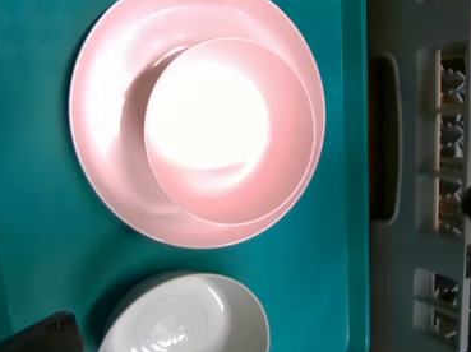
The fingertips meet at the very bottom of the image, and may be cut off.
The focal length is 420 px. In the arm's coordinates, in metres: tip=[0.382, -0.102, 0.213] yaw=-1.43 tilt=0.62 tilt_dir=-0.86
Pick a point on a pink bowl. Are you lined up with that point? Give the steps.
Pink bowl: at (230, 135)
Going straight down, the gripper lands at: (119, 204)
Offset right in the picture ≈ 0.084 m
Offset up in the picture ≈ 0.043 m
Picture right, in the arm's axes = (cos(yaw), sin(yaw)) = (cos(-1.43), sin(-1.43)) = (0.140, -0.990)
Picture up, in the arm's axes = (-sin(yaw), cos(yaw)) = (0.990, 0.140)
Move = offset right × picture right + offset up × picture up = 0.084 × (0.140, -0.990) + 0.043 × (0.990, 0.140) = (0.054, -0.077) m
Goal = tip + move = (0.382, -0.102) + (0.054, -0.077) = (0.436, -0.179) m
Length of the move = √(0.054² + (-0.077)²) = 0.094 m
Lined up (within 0.02 m)? 0.094 ≥ 0.02, so no
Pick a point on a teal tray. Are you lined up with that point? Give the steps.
Teal tray: at (5, 10)
Going straight down, the gripper lands at: (119, 204)
Offset right in the picture ≈ -0.054 m
Offset up in the picture ≈ 0.115 m
Picture right, in the arm's axes = (cos(yaw), sin(yaw)) = (cos(-1.43), sin(-1.43)) = (0.140, -0.990)
Picture up, in the arm's axes = (-sin(yaw), cos(yaw)) = (0.990, 0.140)
Move = offset right × picture right + offset up × picture up = -0.054 × (0.140, -0.990) + 0.115 × (0.990, 0.140) = (0.106, 0.070) m
Goal = tip + move = (0.382, -0.102) + (0.106, 0.070) = (0.488, -0.032) m
Length of the move = √(0.106² + 0.070²) = 0.127 m
Lined up (within 0.02 m)? 0.127 ≥ 0.02, so no
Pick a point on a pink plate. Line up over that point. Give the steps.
Pink plate: at (186, 9)
Going straight down, the gripper lands at: (119, 204)
Offset right in the picture ≈ 0.050 m
Offset up in the picture ≈ 0.128 m
Picture right, in the arm's axes = (cos(yaw), sin(yaw)) = (cos(-1.43), sin(-1.43)) = (0.140, -0.990)
Picture up, in the arm's axes = (-sin(yaw), cos(yaw)) = (0.990, 0.140)
Move = offset right × picture right + offset up × picture up = 0.050 × (0.140, -0.990) + 0.128 × (0.990, 0.140) = (0.134, -0.032) m
Goal = tip + move = (0.382, -0.102) + (0.134, -0.032) = (0.516, -0.134) m
Length of the move = √(0.134² + (-0.032)²) = 0.138 m
Lined up already (within 0.02 m)? 0.138 ≥ 0.02, so no
